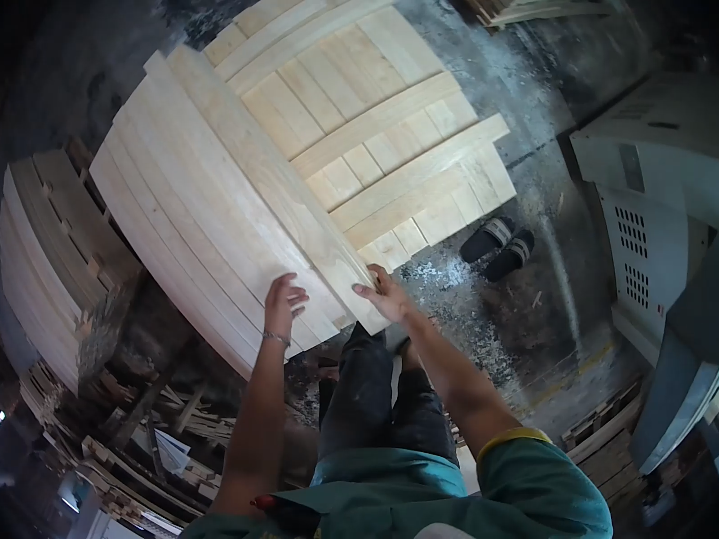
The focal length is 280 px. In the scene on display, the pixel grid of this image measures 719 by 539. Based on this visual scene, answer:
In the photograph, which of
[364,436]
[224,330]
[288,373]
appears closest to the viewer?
[364,436]

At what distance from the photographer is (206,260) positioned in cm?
58.0

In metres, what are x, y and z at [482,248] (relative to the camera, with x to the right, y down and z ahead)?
(0.493, -0.084, 1.028)

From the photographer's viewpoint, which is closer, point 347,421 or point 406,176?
point 347,421

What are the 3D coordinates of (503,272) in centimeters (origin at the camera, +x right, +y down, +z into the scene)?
(61.2, 1.0, 106.7)

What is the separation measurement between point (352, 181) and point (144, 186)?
52.5 cm

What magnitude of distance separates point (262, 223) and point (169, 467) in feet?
3.69

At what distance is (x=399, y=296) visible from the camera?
0.55m

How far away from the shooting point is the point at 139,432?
2.340 ft

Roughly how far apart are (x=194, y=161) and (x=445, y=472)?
82.4 centimetres

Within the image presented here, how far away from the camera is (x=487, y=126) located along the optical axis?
553 millimetres

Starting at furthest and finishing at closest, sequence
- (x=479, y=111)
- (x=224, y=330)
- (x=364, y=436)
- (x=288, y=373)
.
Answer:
(x=288, y=373)
(x=479, y=111)
(x=224, y=330)
(x=364, y=436)

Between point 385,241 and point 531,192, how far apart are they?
2.353 feet

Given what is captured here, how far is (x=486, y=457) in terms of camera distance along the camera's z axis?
9.13 inches

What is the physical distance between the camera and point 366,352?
67.7 cm

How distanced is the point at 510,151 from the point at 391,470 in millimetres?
1082

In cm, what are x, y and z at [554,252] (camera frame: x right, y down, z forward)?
(88.3, -8.1, 102.4)

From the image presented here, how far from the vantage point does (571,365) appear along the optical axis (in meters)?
1.26

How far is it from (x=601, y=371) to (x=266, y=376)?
212.5 centimetres

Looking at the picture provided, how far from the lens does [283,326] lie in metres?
0.45

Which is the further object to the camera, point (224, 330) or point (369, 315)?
point (224, 330)

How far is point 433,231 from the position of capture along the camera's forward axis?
682mm

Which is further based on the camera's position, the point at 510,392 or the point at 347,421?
the point at 510,392
